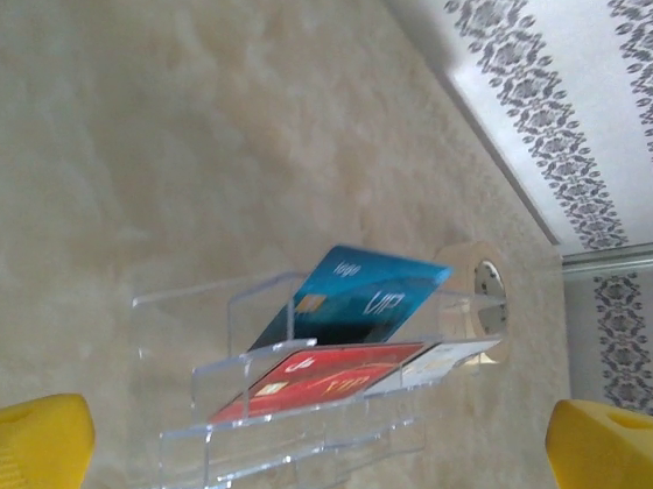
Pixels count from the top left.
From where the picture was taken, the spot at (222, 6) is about 10.9 inches away.
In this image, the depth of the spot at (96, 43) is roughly 8.2 inches.
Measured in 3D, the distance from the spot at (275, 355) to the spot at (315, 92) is 9.5 inches.
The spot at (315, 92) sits 13.3 inches from the camera.
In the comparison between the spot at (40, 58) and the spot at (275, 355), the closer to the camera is the spot at (275, 355).
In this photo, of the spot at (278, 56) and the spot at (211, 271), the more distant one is the spot at (278, 56).
